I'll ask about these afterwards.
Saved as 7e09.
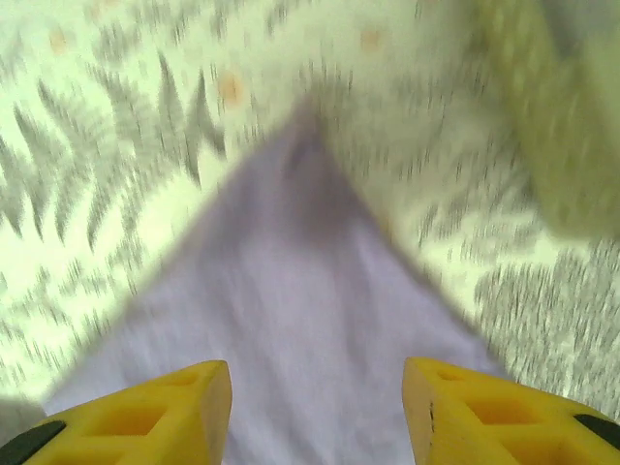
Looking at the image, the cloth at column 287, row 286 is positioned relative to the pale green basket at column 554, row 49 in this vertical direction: down.
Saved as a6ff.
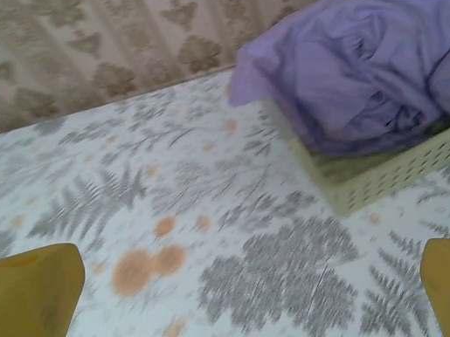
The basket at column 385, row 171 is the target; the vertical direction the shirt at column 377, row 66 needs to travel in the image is down.
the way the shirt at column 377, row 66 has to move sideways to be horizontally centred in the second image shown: left.
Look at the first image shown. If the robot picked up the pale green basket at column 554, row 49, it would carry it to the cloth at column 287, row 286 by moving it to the left in the frame.
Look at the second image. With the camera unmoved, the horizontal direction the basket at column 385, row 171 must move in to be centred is left.
